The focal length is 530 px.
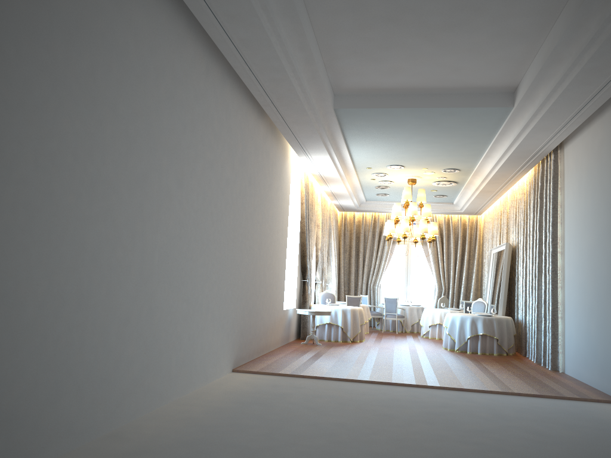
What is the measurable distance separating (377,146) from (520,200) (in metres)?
4.23

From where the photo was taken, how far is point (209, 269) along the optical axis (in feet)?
22.5

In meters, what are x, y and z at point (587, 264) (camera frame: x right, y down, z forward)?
(4.51, 0.57, 8.46)

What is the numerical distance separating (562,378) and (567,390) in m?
1.30

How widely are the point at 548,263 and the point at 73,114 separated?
29.9 feet

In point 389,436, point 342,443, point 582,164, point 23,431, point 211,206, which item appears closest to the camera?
point 23,431

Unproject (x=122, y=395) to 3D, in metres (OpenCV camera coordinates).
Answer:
(-1.65, 1.50, 4.76)

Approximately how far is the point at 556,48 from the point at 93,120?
529 cm

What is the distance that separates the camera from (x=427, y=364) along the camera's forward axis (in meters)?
9.60

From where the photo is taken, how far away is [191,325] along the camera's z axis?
6303 mm

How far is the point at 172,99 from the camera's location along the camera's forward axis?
560cm

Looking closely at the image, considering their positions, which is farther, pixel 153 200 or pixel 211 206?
pixel 211 206

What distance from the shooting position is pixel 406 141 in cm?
1069

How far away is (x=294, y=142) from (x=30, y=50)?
23.1 feet

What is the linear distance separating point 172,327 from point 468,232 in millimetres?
14527

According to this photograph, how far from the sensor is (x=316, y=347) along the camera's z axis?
450 inches

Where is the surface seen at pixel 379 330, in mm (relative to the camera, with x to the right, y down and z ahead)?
(2422, 3298, 17255)

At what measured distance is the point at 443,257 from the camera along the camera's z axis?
18464 mm

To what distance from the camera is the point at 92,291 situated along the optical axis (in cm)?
424

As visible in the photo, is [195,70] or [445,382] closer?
[195,70]

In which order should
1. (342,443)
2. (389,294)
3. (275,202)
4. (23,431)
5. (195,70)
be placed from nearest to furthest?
(23,431) < (342,443) < (195,70) < (275,202) < (389,294)

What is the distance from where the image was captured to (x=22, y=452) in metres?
3.50
